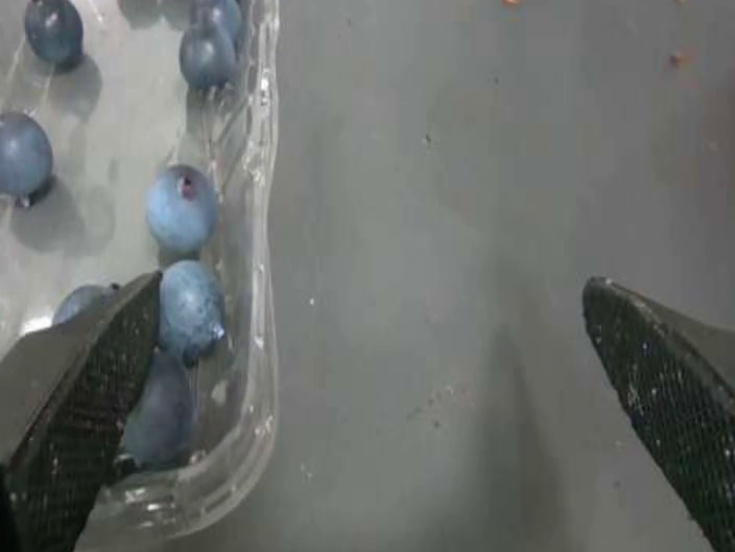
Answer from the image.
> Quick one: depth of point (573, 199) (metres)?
0.184 metres
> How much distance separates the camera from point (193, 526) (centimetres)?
11.6 centimetres
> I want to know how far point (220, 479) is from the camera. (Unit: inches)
4.8 inches
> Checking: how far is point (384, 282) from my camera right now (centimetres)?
15.6 centimetres
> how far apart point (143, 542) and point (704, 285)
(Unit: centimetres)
17.7 centimetres
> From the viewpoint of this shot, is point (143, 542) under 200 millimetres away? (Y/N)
Y
